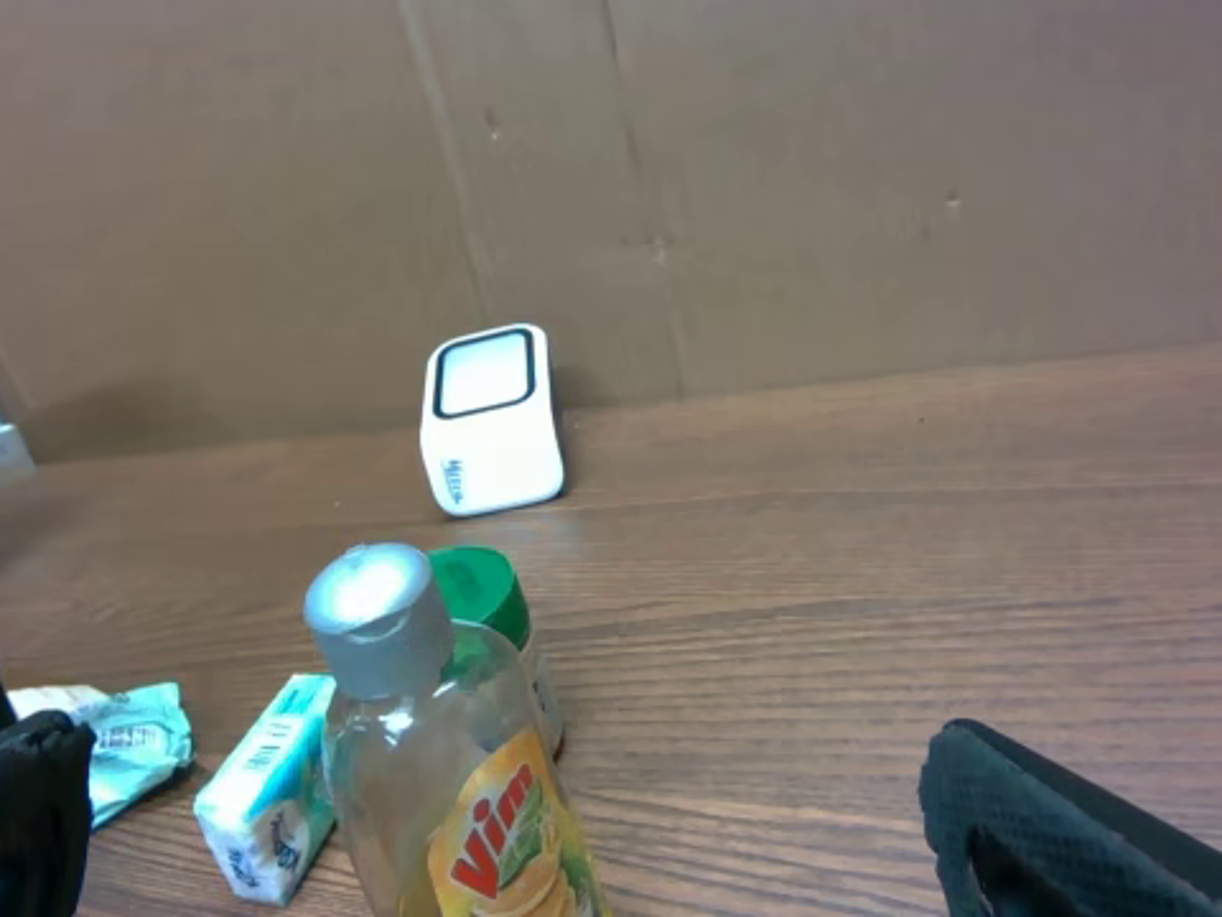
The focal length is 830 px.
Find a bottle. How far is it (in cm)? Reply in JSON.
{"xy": [467, 844], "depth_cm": 19.8}
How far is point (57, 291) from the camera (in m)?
0.84
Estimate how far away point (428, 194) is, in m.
0.63
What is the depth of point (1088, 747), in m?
0.28
